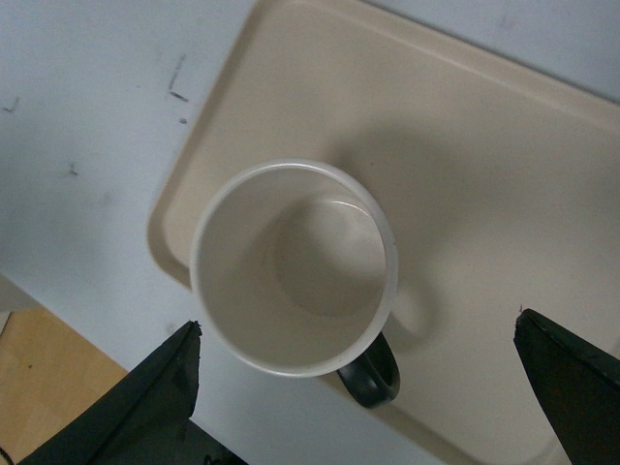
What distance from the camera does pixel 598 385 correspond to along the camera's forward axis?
7.4 cm

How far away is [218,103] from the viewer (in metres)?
0.275

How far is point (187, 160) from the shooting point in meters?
0.281

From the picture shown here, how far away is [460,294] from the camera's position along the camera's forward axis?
8.97 inches

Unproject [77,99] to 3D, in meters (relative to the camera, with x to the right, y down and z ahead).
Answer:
(-0.194, -0.115, 0.319)

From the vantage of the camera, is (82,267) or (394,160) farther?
(82,267)

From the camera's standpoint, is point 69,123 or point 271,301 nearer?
point 271,301

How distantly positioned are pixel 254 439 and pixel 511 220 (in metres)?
0.219

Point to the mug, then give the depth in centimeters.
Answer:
[292,281], 25.5 centimeters

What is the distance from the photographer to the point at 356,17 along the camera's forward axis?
0.251 meters

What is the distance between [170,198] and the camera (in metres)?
0.285

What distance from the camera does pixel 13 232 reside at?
1.100 feet

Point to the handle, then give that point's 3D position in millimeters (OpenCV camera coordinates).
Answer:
[370, 372], at (29, 65, 184)

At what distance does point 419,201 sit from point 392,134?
0.047 meters

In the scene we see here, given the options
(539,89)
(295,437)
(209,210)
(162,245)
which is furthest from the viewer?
(162,245)

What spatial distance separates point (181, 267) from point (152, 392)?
0.714ft

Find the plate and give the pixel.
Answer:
(465,165)

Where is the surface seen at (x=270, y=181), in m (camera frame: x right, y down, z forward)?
(-0.020, -0.028, 0.195)

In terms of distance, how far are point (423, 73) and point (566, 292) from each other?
6.04 inches

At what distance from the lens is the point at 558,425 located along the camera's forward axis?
86mm
